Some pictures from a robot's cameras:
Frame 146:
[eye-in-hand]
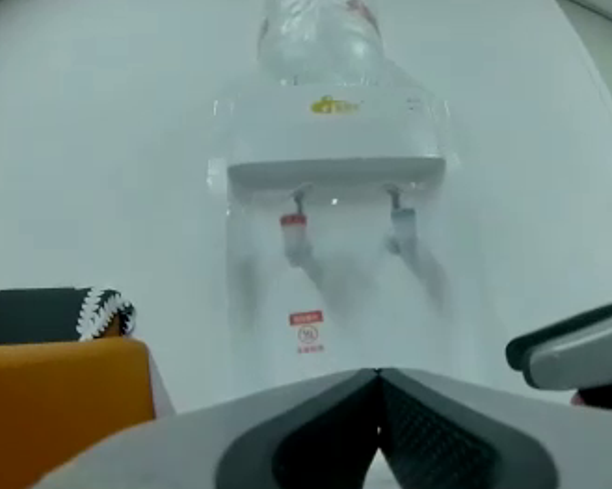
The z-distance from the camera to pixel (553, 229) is 603 millimetres.
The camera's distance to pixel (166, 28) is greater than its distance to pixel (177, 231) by 149 millimetres.
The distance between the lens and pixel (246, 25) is 800 millimetres.
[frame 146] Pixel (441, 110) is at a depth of 693 millimetres.
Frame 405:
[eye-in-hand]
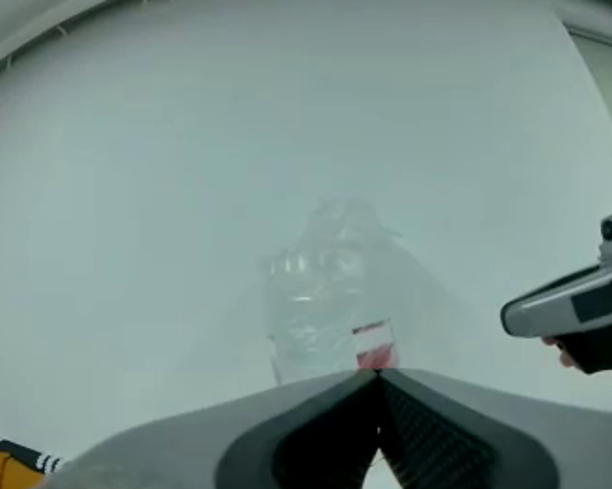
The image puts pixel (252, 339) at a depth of 783 millimetres.
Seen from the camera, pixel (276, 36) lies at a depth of 916 millimetres.
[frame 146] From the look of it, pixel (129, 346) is 558 millimetres from the camera.
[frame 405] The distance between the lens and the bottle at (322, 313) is 441 millimetres.
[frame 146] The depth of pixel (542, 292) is 576 millimetres.
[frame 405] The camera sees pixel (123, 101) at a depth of 967 millimetres.
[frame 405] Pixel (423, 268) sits 740 millimetres from the camera.
